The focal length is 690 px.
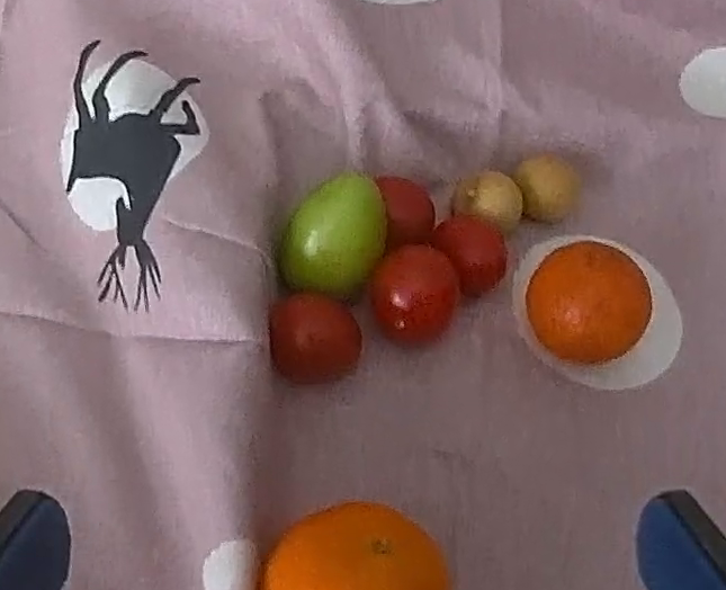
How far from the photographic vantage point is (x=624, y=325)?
0.209 metres

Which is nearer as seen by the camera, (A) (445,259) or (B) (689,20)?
(A) (445,259)

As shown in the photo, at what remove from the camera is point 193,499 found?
0.539ft

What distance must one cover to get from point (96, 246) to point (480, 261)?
13.4cm

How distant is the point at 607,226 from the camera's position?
0.270m

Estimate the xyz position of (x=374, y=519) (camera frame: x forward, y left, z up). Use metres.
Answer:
(0.153, -0.003, -0.051)

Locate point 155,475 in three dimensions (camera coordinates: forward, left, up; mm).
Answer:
(191, 60, -53)

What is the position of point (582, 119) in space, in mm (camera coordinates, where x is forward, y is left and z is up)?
(266, -89, 72)

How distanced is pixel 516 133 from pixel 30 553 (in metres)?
0.230

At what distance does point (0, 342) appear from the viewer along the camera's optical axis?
0.699 feet

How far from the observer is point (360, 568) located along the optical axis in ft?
0.465

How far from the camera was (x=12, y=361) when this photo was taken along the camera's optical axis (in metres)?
0.209

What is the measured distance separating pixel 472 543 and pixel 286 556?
62 mm

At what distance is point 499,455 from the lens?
20.4cm

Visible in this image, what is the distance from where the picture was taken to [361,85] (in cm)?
24.8

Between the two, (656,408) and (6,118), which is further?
(6,118)

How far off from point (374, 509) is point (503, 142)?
16.3 cm

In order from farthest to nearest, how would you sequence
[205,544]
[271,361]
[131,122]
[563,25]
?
1. [563,25]
2. [131,122]
3. [271,361]
4. [205,544]

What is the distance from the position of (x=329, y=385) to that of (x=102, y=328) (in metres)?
0.079

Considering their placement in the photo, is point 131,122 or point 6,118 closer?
point 131,122

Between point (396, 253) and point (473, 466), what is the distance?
71mm

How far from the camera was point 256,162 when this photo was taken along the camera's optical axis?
0.232 metres

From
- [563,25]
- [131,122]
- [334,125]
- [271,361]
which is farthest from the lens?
[563,25]
